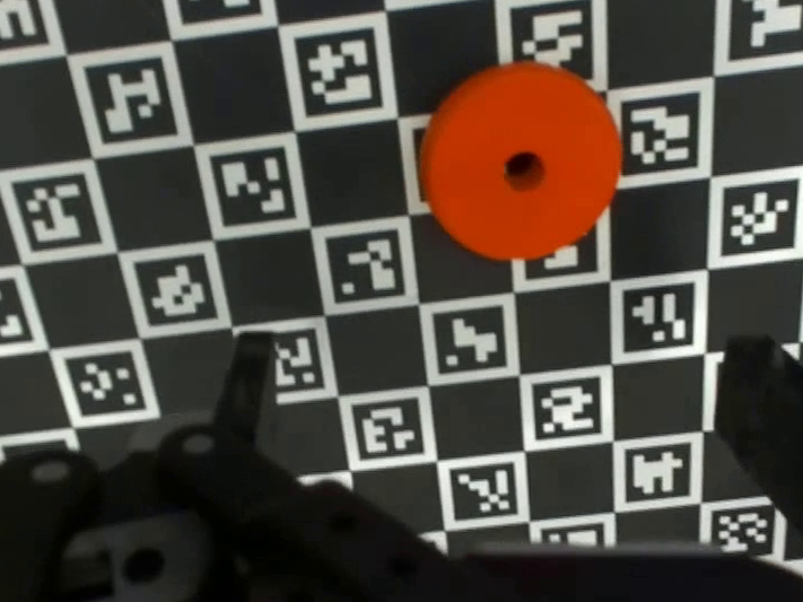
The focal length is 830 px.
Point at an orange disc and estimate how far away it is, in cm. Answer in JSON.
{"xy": [518, 145], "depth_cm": 15.1}
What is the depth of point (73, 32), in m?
0.15
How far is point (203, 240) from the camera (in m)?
0.17
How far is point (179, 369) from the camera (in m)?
0.18
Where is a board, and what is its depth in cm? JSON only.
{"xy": [37, 71], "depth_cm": 15.6}
